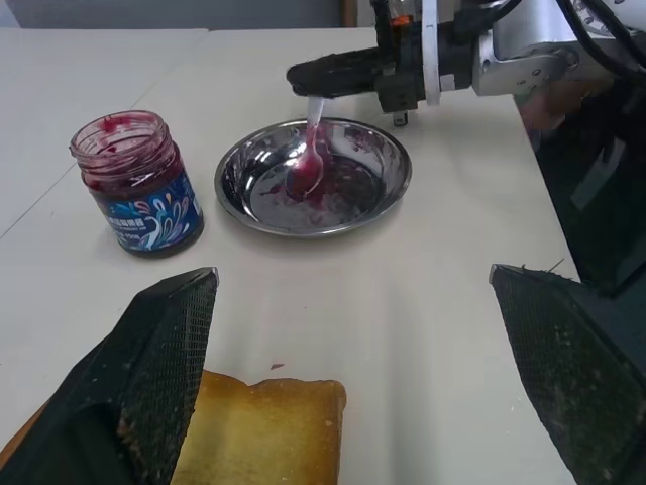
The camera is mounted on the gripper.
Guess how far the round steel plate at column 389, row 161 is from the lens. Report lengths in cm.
29.4
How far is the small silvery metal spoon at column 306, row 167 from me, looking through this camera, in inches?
12.4
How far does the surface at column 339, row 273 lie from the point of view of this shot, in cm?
24.6
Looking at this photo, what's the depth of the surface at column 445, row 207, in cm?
28.3
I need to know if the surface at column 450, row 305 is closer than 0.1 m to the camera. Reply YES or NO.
NO
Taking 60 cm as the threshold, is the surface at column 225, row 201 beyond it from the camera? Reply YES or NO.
NO
